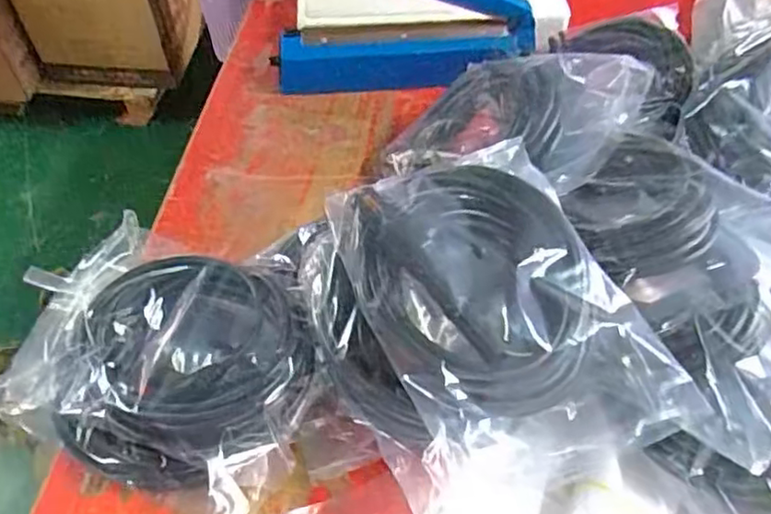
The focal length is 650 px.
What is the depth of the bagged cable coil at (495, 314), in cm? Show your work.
Edges: (428, 168), (581, 448)
True size ≈ 31.3 cm
Apparent size = √((581 - 428)² + (448 - 168)²) = 319 px
Depth = focal length × true size / apparent size = 650 × 31.3 / 319 = 63.8 cm
